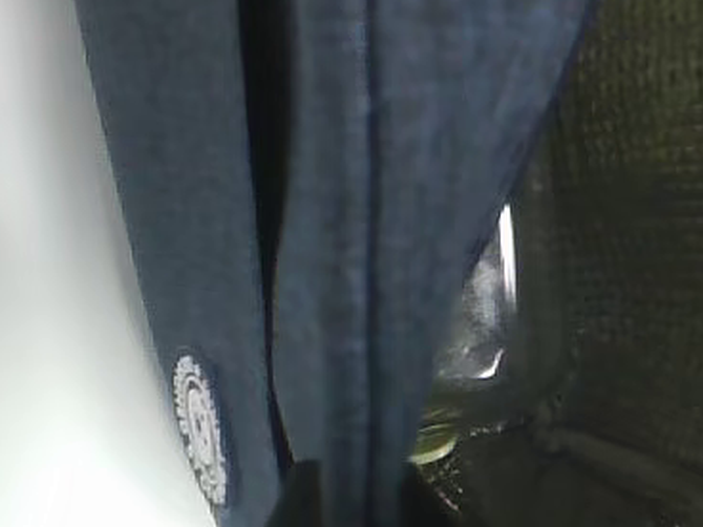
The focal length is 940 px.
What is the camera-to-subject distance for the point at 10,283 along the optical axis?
23.5cm

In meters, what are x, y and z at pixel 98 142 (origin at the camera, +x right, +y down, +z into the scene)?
(-0.066, -0.032, 0.246)

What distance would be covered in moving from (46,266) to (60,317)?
0.014m

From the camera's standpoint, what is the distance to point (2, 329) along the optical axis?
23.5 centimetres

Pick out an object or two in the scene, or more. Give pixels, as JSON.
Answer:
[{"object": "navy fabric", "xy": [323, 144]}]

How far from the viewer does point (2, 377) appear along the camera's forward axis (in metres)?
0.236

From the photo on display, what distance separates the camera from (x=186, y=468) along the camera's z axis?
267 millimetres

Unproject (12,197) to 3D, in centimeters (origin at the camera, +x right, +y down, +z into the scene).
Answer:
(-8.4, -1.6, 23.4)

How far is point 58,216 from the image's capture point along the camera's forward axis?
0.241 metres

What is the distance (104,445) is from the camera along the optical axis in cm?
25.2

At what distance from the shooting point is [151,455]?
26.0cm

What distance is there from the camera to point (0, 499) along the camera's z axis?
238 millimetres
